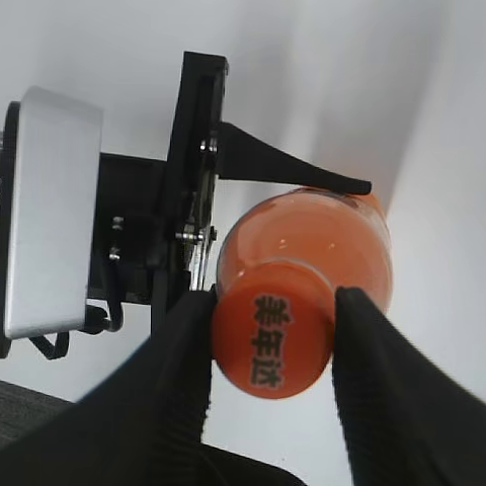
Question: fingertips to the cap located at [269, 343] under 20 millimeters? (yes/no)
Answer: yes

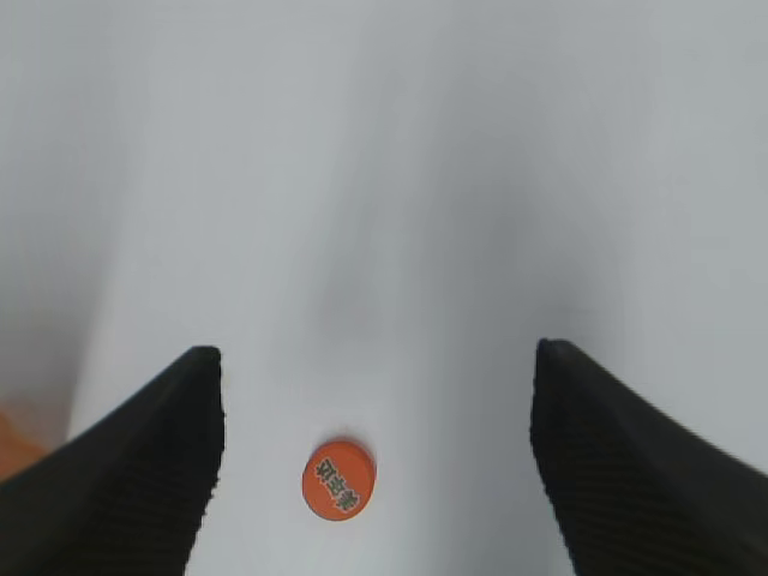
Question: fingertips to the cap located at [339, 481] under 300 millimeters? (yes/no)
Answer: yes

